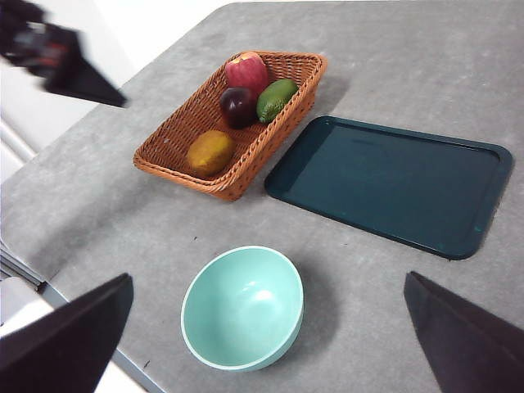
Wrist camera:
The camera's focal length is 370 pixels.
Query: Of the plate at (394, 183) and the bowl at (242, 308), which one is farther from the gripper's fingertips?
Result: the plate
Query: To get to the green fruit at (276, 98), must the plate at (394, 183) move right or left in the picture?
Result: left
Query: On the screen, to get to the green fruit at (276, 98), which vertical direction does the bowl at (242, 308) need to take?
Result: up
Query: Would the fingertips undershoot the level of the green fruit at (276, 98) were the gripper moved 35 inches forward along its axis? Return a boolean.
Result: false
